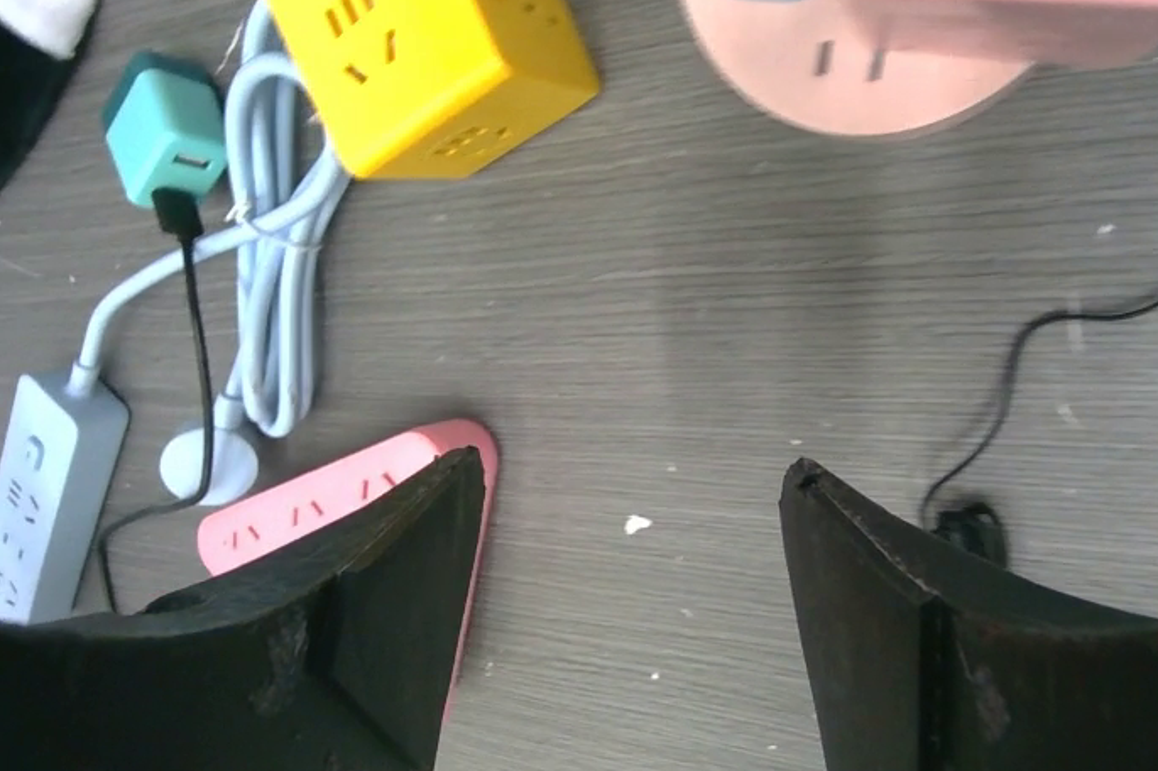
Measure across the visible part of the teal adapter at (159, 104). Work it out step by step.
Real span ≈ 5.0 cm
Edge pixels: (149, 51), (175, 188)
Span in the image = √((175 - 149)² + (188 - 51)²) = 139 px
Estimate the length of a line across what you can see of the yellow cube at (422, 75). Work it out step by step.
Real span ≈ 8.3 cm
Edge pixels: (301, 75), (595, 75)
Span in the image = 595 - 301 = 294 px
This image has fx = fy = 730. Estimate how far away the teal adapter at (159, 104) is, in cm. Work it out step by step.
Depth = focal length · real span / span in the image = 730 · 5.0 / 139 = 26.3 cm
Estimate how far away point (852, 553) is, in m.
0.100
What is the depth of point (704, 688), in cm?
27.2
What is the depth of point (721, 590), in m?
0.259
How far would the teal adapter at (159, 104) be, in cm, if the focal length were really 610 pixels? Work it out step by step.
Depth = focal length · real span / span in the image = 610 · 5.0 / 139 = 21.9 cm
